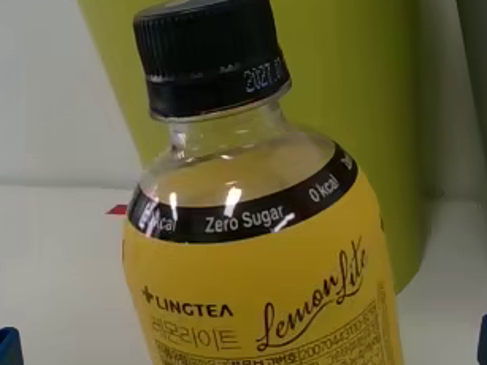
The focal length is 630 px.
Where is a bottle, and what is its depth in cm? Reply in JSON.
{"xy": [260, 286], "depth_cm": 12.2}
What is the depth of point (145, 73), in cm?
13.1
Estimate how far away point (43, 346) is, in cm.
39.0
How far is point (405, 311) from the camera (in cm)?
35.1
